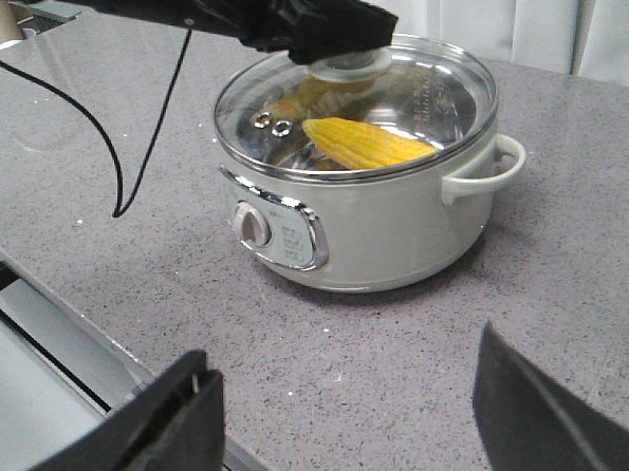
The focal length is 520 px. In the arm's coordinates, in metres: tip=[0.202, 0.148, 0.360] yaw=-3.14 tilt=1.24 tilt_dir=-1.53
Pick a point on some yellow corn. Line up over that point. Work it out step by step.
Yellow corn: at (365, 142)
Going straight down, the gripper lands: below the picture
Error right in the picture ~ 0.007 m
Error up in the picture ~ 0.353 m
Picture right, in the arm's axes = (cos(yaw), sin(yaw)) = (cos(-3.14), sin(-3.14)) = (-1.000, -0.002)
Picture up, in the arm's axes = (-sin(yaw), cos(yaw)) = (0.002, -1.000)
Move = error right * picture right + error up * picture up = 0.007 * (-1.000, -0.002) + 0.353 * (0.002, -1.000) = (-0.006, -0.353) m
Goal = tip + move = (0.202, 0.148) + (-0.006, -0.353) = (0.196, -0.205) m
Distance to move = sqrt((-0.006)**2 + (-0.353)**2) = 0.353 m
Lined up already (within 0.02 m)? 0.353 >= 0.02, so no
